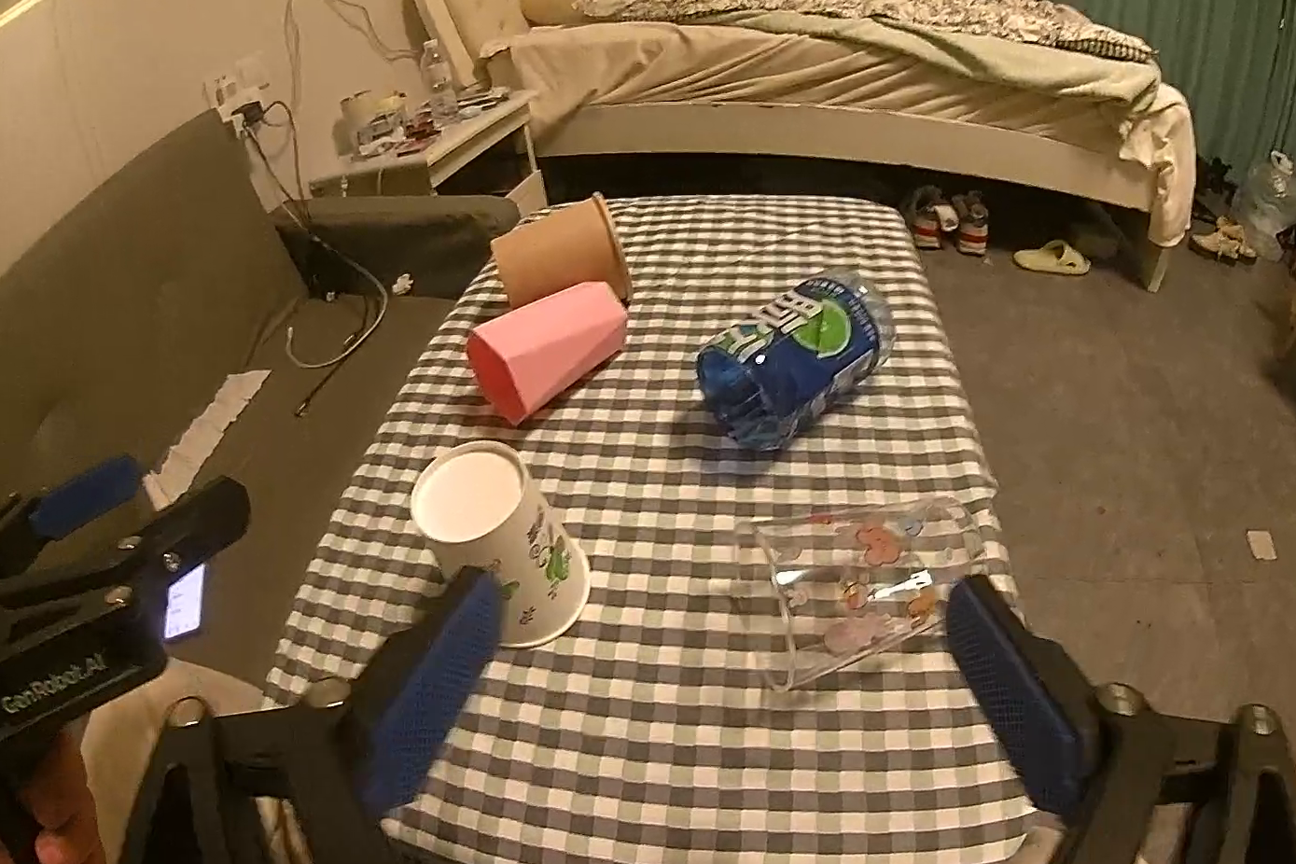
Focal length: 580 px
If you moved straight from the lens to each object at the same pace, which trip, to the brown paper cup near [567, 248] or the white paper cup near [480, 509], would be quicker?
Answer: the white paper cup
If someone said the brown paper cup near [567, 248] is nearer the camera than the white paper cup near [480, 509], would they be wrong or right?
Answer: wrong
